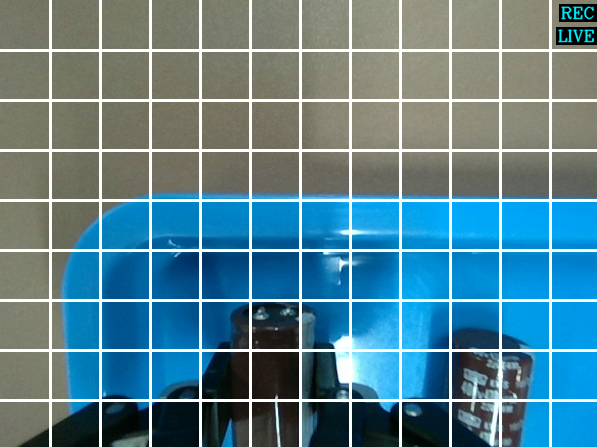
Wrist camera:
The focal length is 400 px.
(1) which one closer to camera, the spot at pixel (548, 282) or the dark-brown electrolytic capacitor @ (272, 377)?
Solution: dark-brown electrolytic capacitor @ (272, 377)
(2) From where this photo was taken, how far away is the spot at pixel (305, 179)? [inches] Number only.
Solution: 6.1
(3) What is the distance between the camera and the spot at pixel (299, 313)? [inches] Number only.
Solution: 5.6
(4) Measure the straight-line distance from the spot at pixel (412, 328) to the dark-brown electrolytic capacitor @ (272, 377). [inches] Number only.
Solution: 2.5
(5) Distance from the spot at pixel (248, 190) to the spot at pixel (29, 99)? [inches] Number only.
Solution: 3.5
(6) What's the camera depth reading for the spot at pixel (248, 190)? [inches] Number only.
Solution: 6.1
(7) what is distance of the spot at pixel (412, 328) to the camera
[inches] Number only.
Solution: 6.3
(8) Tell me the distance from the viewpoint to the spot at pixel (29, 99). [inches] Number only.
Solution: 5.8
